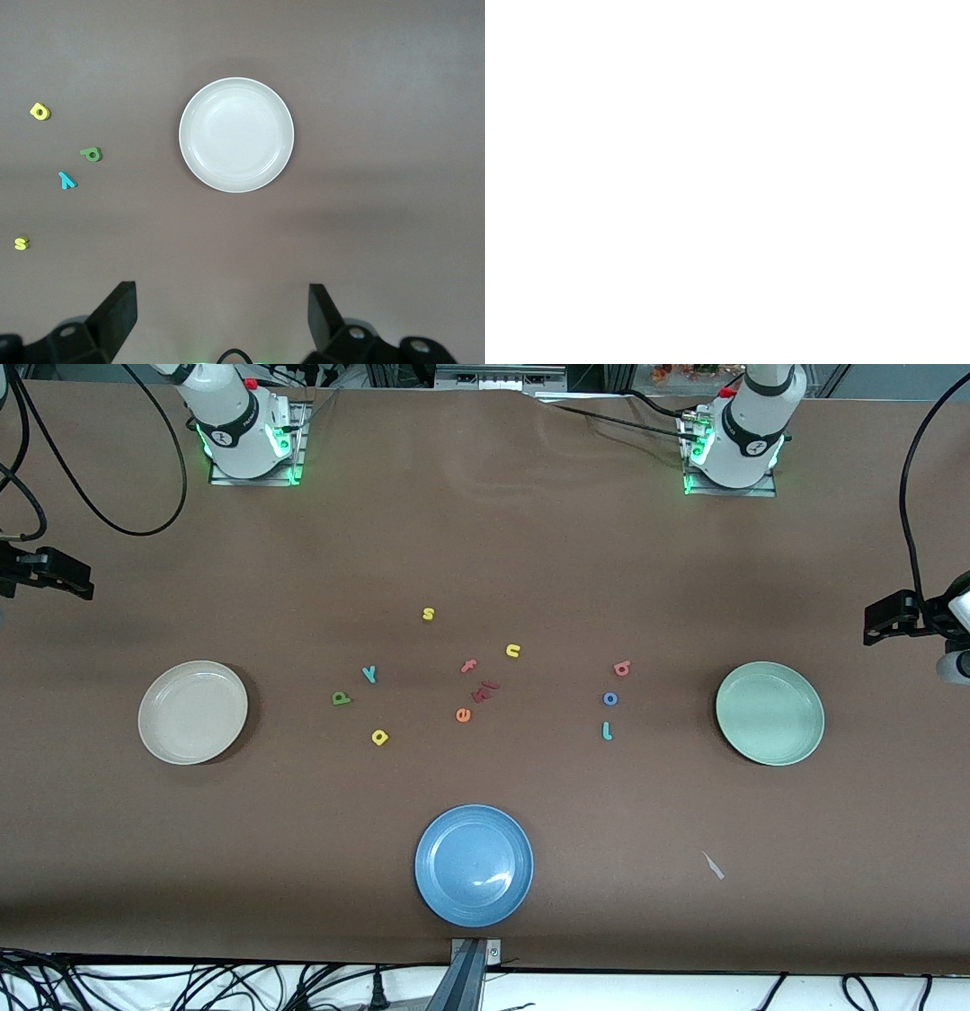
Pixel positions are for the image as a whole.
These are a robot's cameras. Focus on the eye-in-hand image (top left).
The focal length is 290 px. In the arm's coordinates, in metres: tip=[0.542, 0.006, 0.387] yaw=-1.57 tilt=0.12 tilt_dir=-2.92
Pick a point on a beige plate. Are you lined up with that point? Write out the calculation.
Beige plate: pixel (236, 135)
Spot straight below the gripper: (231, 168)
Offset right in the image ≈ 0.012 m
Offset up in the image ≈ 0.058 m
Image right, in the arm's axes = (cos(yaw), sin(yaw)) = (cos(-1.57), sin(-1.57)) = (0.001, -1.000)
Image up, in the arm's axes = (-sin(yaw), cos(yaw)) = (1.000, 0.001)
Move = offset right × image right + offset up × image up = 0.012 × (0.001, -1.000) + 0.058 × (1.000, 0.001) = (0.058, -0.012) m
Goal = tip + move = (0.542, 0.006) + (0.058, -0.012) = (0.600, -0.006) m
Length of the move = √(0.058² + (-0.012)²) = 0.059 m
Lined up (within 0.02 m)? 0.059 ≥ 0.02, so no
